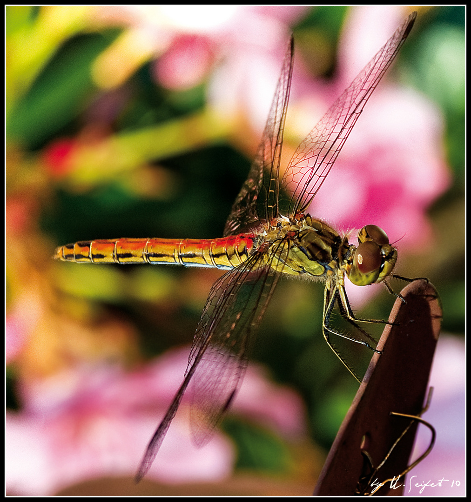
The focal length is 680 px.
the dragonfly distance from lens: 7.4 cm
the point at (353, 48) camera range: 9.4 cm
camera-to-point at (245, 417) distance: 9.4 cm
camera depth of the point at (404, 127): 9.5 cm
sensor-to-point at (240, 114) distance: 10.0 cm
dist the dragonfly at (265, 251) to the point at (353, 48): 3.7 cm
